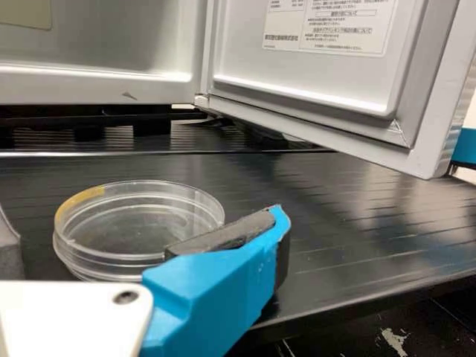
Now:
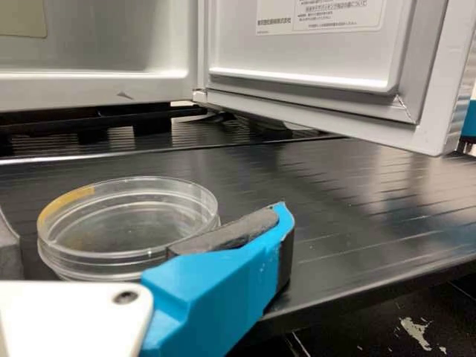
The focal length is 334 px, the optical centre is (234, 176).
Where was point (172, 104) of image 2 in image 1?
[173, 106]
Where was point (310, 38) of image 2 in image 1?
[315, 57]
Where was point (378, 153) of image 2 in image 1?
[367, 170]
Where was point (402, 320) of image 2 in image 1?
[383, 331]
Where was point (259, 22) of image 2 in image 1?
[266, 36]
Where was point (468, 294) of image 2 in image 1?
[445, 310]
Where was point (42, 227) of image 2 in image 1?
[58, 224]
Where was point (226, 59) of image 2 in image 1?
[230, 68]
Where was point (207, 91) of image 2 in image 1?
[210, 97]
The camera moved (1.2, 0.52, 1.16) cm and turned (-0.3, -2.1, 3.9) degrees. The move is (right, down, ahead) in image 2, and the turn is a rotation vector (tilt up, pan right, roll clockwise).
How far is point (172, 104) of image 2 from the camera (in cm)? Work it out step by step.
In image 1: (173, 106)
Lens distortion: small
With the camera's turn undone = (173, 106) rotated by (0.3, 2.1, -3.9) degrees = (181, 108)
Disparity in x = 181 − 172 = 9 px, too small to triangulate
Depth ≈ 54.0 cm
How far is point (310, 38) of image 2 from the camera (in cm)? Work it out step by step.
In image 1: (315, 57)
Lens distortion: small
With the camera's turn undone = (315, 57) rotated by (0.3, 2.1, -3.9) degrees = (320, 48)
Disparity in x = 320 − 310 = 10 px
Pixels from centre = 320 − 234 = 86 px
Depth = (focal length × move right − pixels from centre × move ahead) / disparity = (334 × 1.2 − 86 × 1.16) / 10 = (400.8 − 99.76) / 10 = 301.04 / 10 = 30.1 cm
